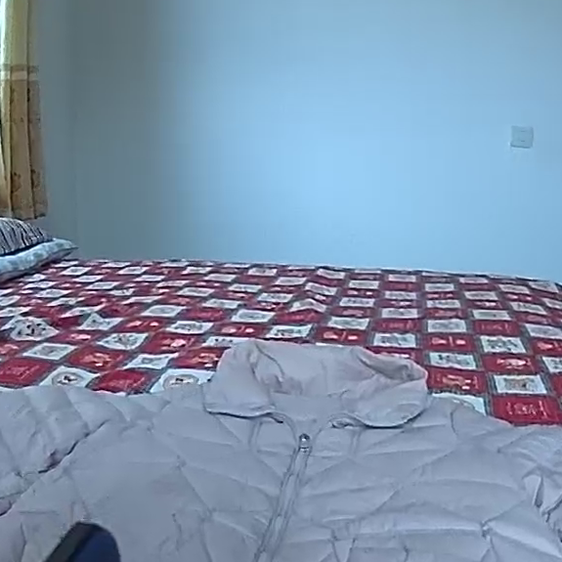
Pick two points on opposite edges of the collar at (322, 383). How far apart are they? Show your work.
True size ≈ 25.9 cm
Edges: (212, 375), (427, 391)
Size in the image = sqrt((427 - 212)^2 + (391 - 375)^2) = 216 px
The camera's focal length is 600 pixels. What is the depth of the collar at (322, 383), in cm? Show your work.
Distance from the camera = focal length * true size / size in the image = 600 * 25.9 / 216 = 71.9 cm
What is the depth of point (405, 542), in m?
0.377
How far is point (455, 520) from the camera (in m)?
0.401
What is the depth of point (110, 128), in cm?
239.7
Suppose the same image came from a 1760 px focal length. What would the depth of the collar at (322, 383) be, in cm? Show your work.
Distance from the camera = focal length * true size / size in the image = 1760 * 25.9 / 216 = 211.0 cm
